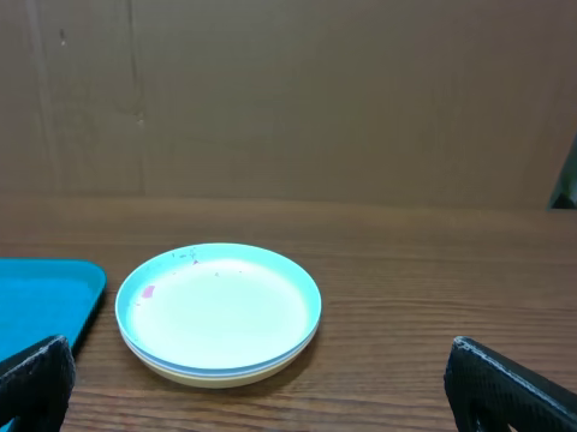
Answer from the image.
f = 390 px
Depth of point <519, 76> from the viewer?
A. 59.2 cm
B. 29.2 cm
A
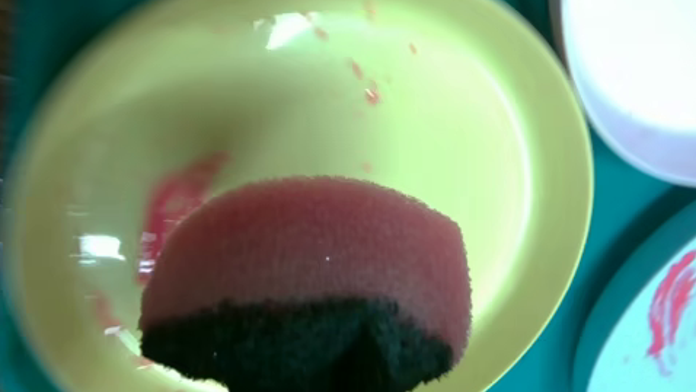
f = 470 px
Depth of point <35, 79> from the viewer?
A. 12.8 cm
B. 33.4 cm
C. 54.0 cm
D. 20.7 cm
A
